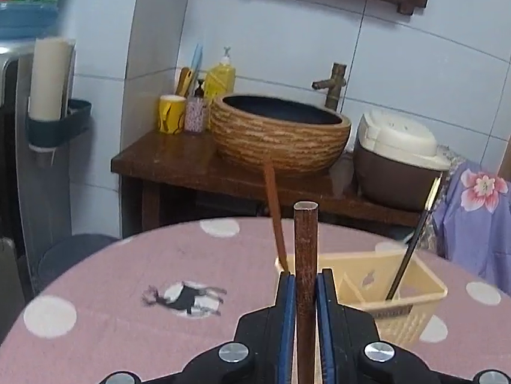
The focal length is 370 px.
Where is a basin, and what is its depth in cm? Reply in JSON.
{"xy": [279, 133], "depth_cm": 83.4}
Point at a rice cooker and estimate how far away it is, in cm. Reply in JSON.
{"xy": [399, 157], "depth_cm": 80.3}
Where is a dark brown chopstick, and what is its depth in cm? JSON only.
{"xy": [306, 247], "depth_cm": 11.3}
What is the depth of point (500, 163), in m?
1.349
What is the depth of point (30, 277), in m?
0.716
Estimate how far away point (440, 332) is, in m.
0.474
